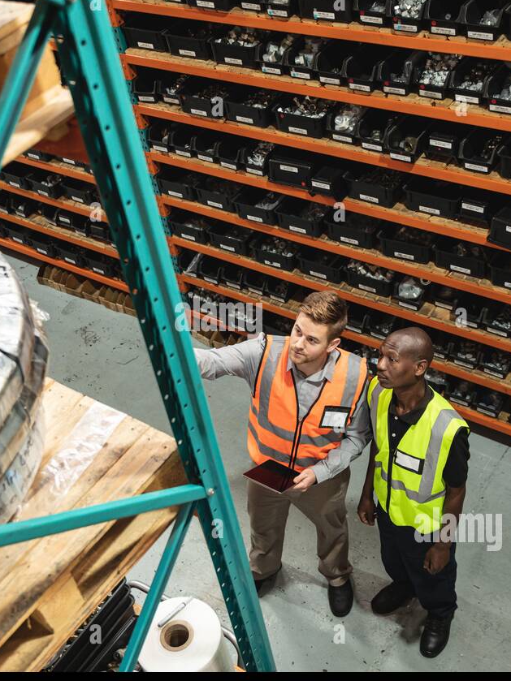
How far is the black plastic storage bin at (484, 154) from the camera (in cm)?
457.8
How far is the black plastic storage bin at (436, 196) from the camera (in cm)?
496.5
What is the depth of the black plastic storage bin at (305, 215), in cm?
553.5
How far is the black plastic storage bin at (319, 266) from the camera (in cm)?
577.0
